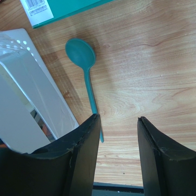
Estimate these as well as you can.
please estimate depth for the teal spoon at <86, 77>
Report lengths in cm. The depth of the teal spoon at <86, 77> is 25.0 cm.
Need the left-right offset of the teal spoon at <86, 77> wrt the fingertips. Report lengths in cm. The left/right displacement of the teal spoon at <86, 77> relative to the tool tip is 4.6 cm left.
